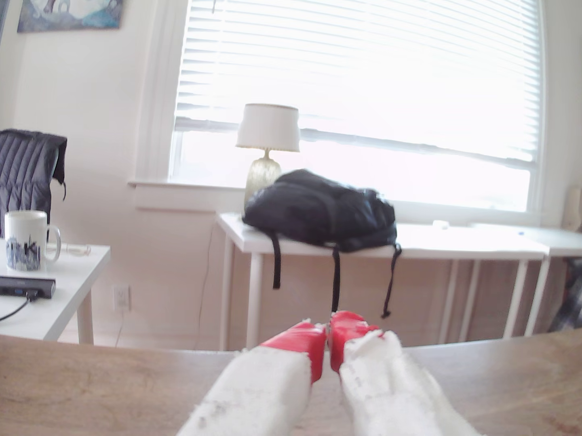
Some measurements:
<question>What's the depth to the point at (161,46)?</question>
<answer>Approximately 73.7 inches.</answer>
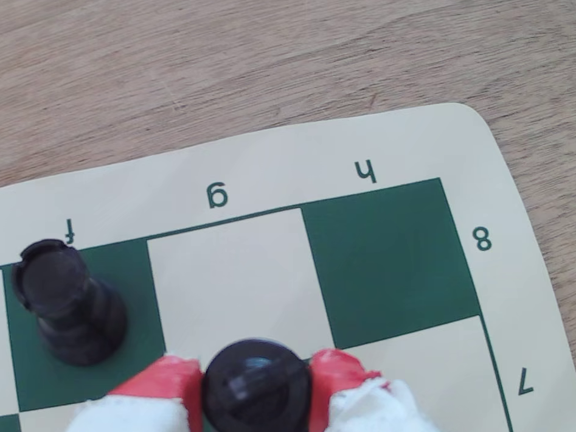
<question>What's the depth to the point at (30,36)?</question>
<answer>Approximately 8.0 inches.</answer>
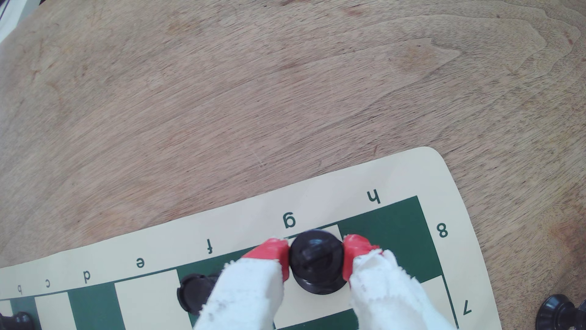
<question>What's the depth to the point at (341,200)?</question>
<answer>Approximately 6.3 inches.</answer>
